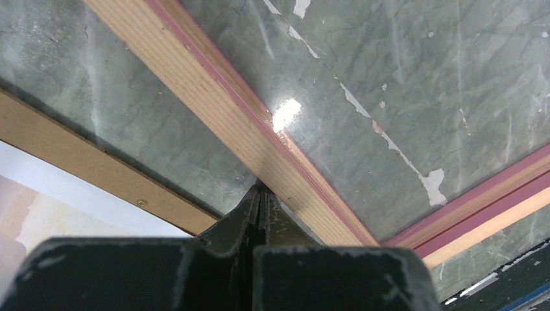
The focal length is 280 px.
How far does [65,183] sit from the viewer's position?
129 millimetres

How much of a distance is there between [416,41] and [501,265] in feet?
0.685

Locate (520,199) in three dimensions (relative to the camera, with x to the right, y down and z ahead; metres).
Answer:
(0.149, 0.026, 0.167)

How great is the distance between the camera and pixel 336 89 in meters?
0.130

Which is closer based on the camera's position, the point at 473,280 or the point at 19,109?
the point at 19,109

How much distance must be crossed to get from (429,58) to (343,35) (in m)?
0.044

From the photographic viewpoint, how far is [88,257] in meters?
0.033

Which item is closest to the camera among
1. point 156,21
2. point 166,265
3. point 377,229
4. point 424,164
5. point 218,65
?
point 166,265

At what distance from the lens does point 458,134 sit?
0.153 meters

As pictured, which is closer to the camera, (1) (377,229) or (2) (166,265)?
(2) (166,265)

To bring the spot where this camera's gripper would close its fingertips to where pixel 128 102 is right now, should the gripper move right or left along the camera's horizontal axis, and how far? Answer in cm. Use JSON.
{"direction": "left", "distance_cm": 5.6}

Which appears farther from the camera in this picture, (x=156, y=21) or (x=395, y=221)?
(x=395, y=221)

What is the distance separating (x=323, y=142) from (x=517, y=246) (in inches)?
7.59

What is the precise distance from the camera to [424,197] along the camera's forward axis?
0.568 ft

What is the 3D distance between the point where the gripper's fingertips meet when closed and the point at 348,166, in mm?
48

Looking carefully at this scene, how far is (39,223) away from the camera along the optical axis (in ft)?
0.451

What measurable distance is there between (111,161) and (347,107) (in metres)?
0.113

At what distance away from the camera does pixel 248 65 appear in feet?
0.390

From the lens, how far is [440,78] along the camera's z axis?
135 millimetres

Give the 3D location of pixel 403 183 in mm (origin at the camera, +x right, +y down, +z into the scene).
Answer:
(76, 15, 164)

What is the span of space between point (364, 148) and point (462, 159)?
0.208 feet

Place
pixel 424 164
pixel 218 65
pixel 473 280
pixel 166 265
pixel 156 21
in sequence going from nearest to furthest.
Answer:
pixel 166 265 < pixel 156 21 < pixel 218 65 < pixel 424 164 < pixel 473 280

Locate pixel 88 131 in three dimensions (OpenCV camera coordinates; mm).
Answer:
(-82, -12, 123)

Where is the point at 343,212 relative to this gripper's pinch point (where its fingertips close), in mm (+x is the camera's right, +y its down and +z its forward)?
(46, 14, 10)

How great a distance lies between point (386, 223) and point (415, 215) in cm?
1.9

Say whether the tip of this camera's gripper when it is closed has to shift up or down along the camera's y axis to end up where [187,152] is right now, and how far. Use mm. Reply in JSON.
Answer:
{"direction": "up", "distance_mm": 20}

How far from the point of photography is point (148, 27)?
91mm
